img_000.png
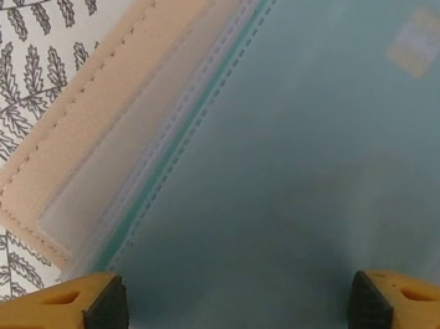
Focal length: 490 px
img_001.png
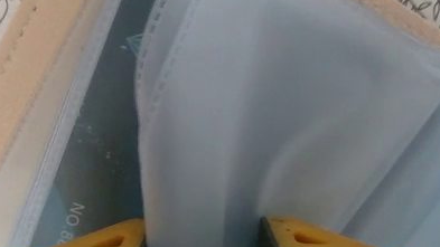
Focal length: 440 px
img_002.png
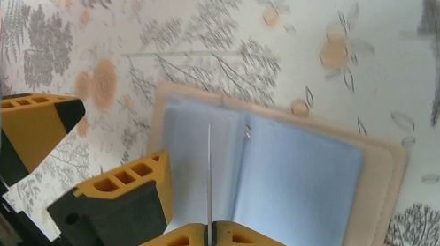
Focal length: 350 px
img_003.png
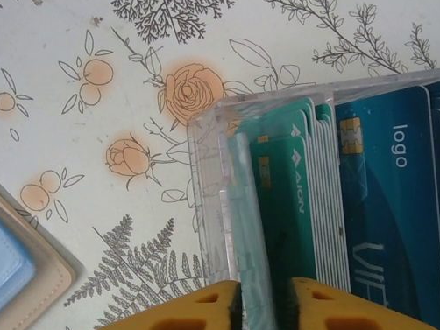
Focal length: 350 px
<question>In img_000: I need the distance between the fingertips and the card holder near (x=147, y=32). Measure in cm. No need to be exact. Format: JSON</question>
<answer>{"answer_cm": 5}</answer>
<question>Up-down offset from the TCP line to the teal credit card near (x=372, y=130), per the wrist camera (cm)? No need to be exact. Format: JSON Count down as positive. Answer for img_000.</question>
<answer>{"down_cm": -3}</answer>
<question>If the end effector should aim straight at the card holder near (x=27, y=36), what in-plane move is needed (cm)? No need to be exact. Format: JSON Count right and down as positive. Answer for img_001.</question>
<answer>{"right_cm": -4, "down_cm": -4}</answer>
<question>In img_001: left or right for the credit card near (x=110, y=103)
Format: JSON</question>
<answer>{"answer": "left"}</answer>
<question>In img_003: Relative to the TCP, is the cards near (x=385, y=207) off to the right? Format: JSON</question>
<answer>{"answer": true}</answer>
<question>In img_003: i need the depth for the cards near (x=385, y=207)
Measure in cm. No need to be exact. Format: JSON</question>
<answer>{"answer_cm": 10}</answer>
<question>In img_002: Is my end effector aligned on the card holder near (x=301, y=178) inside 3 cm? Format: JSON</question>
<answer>{"answer": false}</answer>
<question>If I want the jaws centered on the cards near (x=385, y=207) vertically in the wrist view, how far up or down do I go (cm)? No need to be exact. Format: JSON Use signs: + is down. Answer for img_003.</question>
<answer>{"down_cm": -2}</answer>
